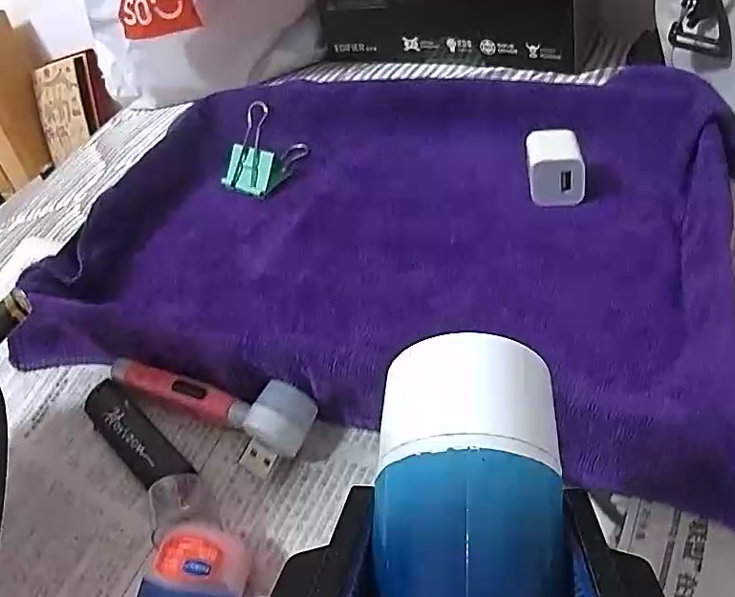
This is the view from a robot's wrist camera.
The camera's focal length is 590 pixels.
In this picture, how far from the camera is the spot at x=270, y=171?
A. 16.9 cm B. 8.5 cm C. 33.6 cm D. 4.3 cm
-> C. 33.6 cm
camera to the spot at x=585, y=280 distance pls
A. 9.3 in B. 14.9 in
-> A. 9.3 in
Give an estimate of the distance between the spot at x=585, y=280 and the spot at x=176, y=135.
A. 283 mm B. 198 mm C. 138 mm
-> A. 283 mm
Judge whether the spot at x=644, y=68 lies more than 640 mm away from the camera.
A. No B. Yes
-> A. No
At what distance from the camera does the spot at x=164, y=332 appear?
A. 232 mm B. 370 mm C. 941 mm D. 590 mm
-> A. 232 mm
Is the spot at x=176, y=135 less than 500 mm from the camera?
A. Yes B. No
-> A. Yes
